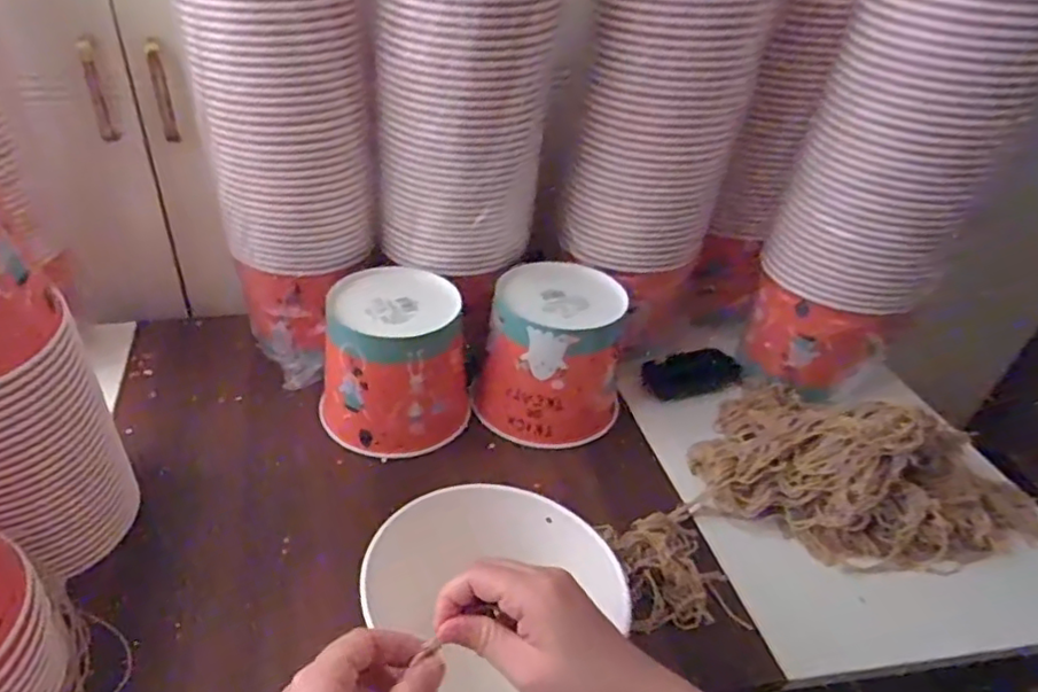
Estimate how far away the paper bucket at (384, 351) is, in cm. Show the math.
Edge pixels: (394, 265), (394, 459)
True size ~ 19.7 cm
Size in pixels = 459 - 265 = 194 px
Focal length ~ 680 px
Distance = focal length * true size / size in pixels = 680 * 19.7 / 194 = 69.1 cm
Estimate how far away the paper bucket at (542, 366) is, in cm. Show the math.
Edge pixels: (551, 261), (551, 450)
True size ~ 19.6 cm
Size in pixels = 450 - 261 = 189 px
Distance = focal length * true size / size in pixels = 680 * 19.6 / 189 = 70.5 cm
